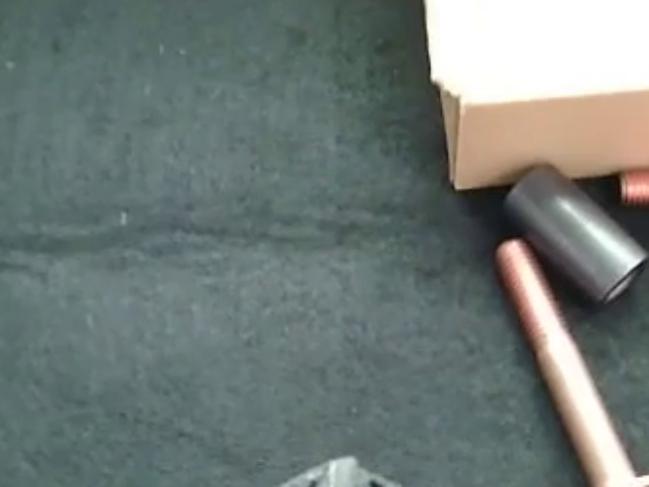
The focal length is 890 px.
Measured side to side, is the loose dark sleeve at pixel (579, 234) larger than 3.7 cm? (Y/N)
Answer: N
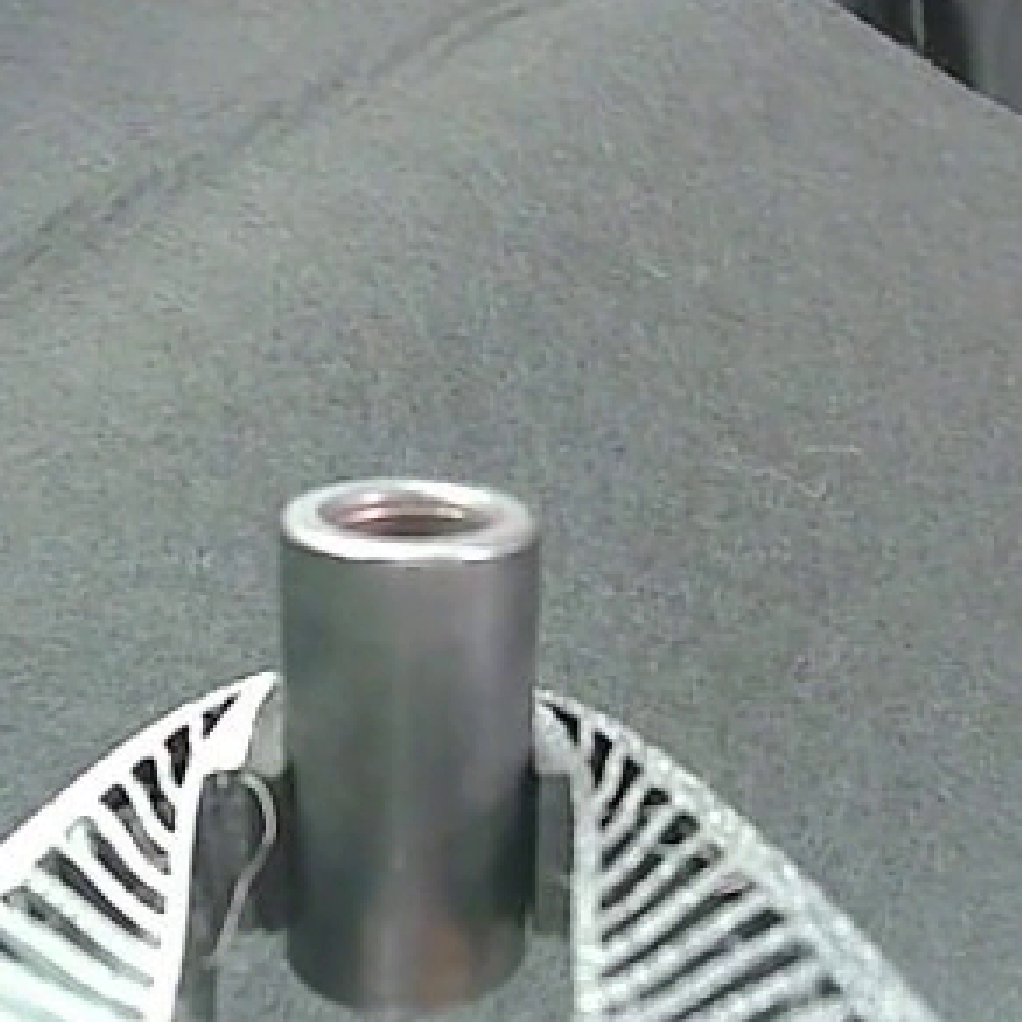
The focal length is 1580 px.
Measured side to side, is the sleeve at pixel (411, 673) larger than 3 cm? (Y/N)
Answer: N
